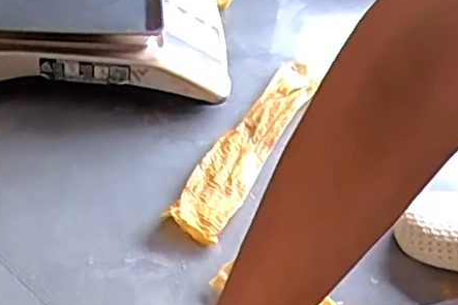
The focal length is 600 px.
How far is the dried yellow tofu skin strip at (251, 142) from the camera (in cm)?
72.7
